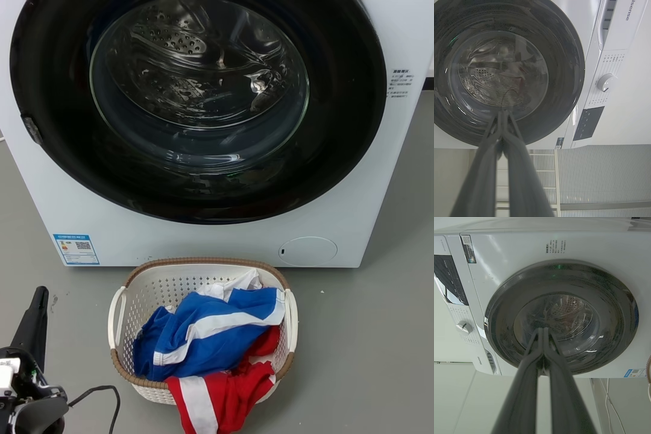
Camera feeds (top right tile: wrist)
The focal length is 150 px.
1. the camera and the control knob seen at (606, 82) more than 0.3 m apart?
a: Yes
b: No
a: Yes
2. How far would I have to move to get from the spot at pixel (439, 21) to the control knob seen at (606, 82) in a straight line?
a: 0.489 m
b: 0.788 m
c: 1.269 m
a: 0.489 m
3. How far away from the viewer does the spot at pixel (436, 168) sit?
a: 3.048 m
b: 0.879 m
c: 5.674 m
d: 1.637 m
b: 0.879 m
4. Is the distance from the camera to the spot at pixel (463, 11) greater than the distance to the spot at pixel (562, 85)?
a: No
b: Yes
a: No
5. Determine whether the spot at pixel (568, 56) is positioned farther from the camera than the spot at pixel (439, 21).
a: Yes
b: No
a: Yes
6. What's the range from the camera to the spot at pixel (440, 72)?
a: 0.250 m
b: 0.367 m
b: 0.367 m
